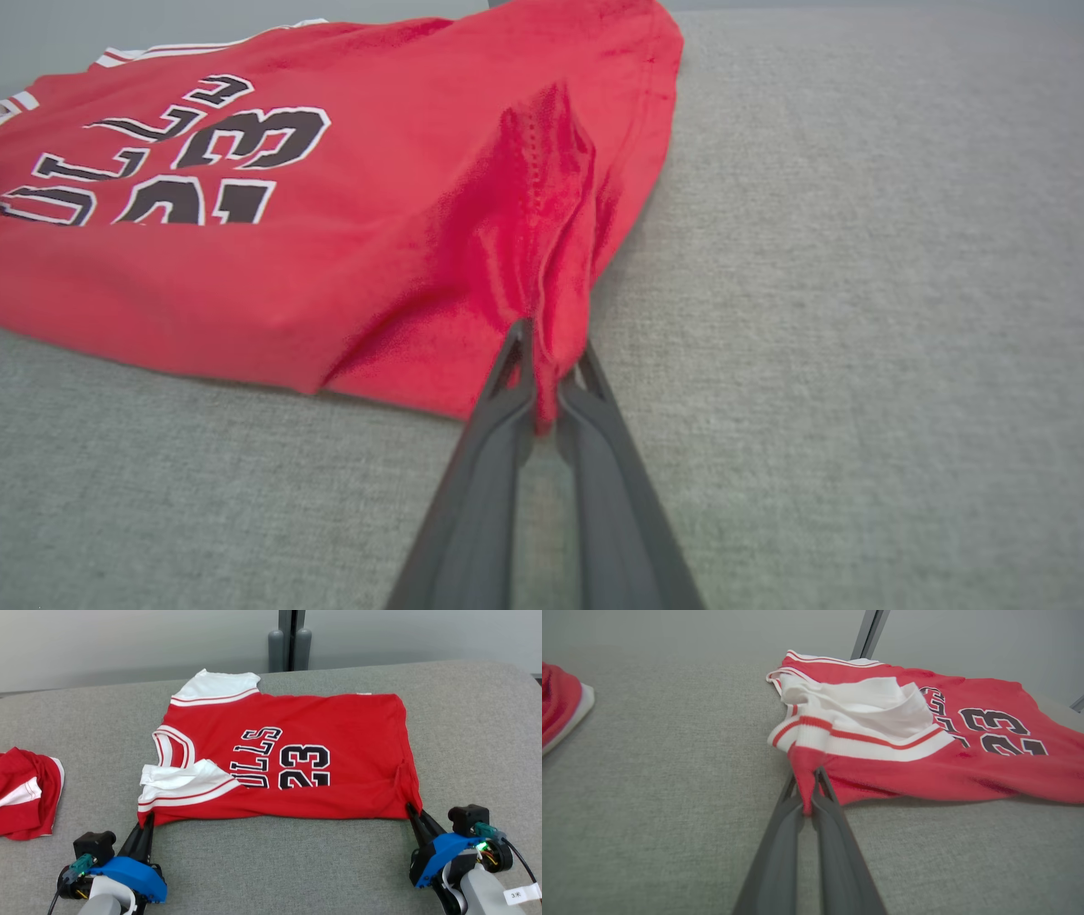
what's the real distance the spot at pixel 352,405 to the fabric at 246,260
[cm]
approx. 5.9 centimeters

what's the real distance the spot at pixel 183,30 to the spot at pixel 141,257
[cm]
approx. 68.8 centimeters

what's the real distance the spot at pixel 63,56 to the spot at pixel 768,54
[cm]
approx. 98.3 centimeters

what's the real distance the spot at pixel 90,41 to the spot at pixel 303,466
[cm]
approx. 89.8 centimeters

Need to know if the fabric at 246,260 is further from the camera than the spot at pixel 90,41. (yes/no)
no

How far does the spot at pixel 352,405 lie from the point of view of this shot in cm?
approx. 12.1 centimeters

